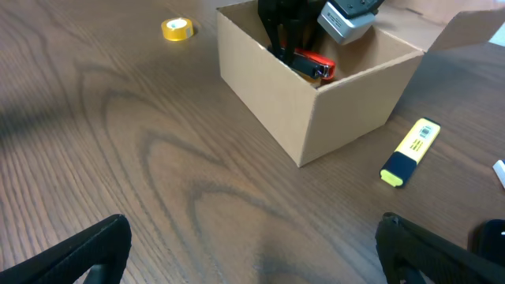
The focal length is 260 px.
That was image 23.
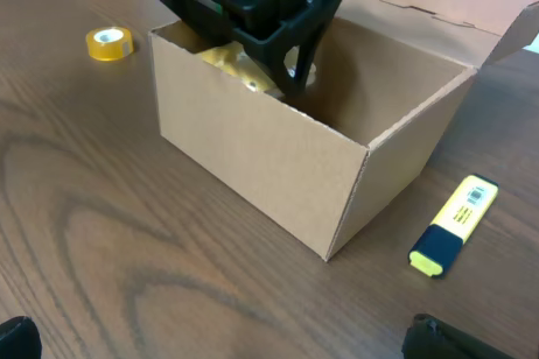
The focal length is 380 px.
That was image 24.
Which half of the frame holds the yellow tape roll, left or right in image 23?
left
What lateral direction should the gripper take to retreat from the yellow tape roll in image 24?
right
